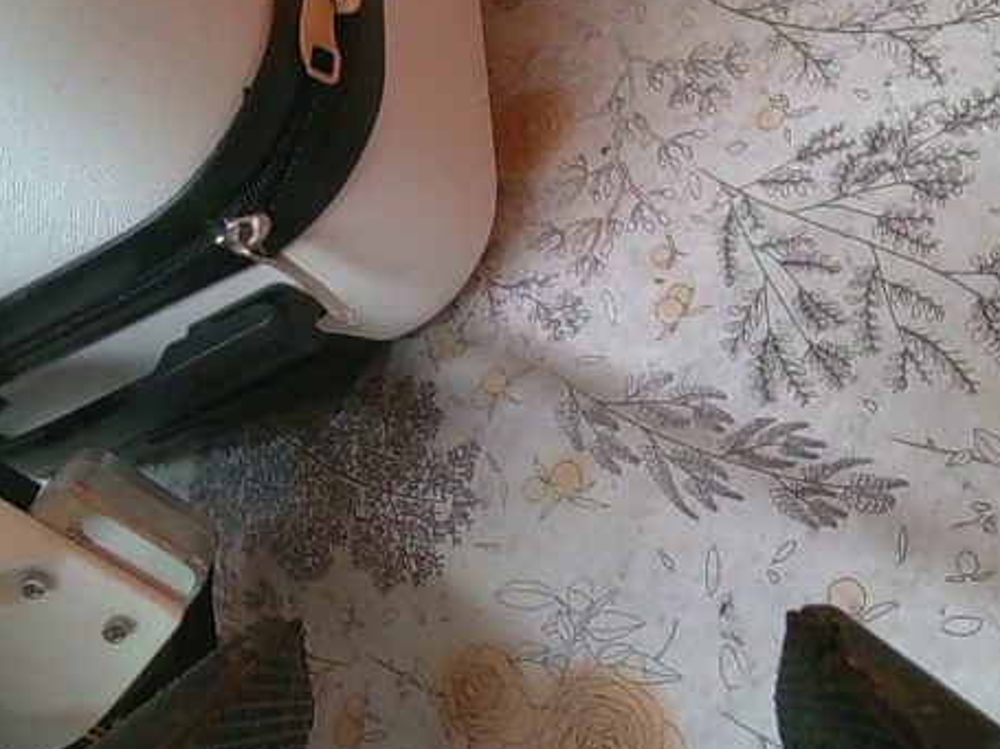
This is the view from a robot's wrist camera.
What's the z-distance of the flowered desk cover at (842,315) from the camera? Roughly 23.2 centimetres from the viewpoint.
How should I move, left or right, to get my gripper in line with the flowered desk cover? right
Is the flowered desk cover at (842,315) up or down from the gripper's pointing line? Move the gripper down.
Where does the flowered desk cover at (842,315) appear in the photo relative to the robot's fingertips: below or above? The flowered desk cover at (842,315) appears above the robot's fingertips in the photo.
